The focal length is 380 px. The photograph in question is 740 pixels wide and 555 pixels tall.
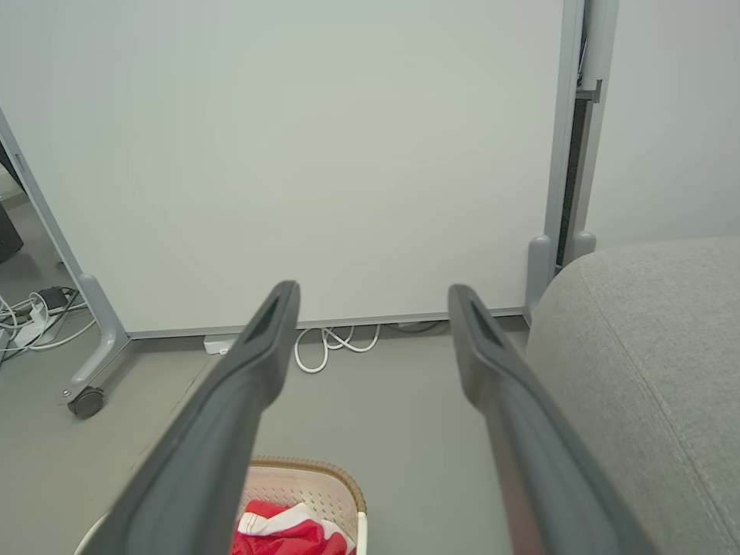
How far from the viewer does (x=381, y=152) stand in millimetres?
645

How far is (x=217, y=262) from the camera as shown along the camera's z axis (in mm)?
784

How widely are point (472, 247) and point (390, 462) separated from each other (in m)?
0.410

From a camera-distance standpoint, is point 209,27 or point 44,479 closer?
point 209,27

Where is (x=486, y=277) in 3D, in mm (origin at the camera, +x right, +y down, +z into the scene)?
(233, -1, 754)

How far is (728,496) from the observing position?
19.3 centimetres

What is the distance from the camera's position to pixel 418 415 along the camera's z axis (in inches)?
26.95

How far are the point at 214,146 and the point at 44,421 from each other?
69.9 centimetres

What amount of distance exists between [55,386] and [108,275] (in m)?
0.327

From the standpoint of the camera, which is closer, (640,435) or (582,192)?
(640,435)

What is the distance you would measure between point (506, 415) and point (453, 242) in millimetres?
673

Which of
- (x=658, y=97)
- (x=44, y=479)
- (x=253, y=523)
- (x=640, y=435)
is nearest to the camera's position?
(x=640, y=435)

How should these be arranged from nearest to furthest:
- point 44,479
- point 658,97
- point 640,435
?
point 640,435
point 658,97
point 44,479

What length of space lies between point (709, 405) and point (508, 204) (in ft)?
1.617

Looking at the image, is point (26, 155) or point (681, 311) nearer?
point (681, 311)

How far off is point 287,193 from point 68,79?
0.409 m

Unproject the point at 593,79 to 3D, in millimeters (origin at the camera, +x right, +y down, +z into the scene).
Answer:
(346, -308, 566)

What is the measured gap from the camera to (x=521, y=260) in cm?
73.1

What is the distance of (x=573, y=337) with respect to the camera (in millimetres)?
369

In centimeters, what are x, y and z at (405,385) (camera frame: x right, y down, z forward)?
(6.9, 21.4, 75.1)

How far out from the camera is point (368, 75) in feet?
1.926

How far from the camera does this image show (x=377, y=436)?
2.161ft

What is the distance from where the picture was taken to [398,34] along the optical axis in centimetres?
55.5
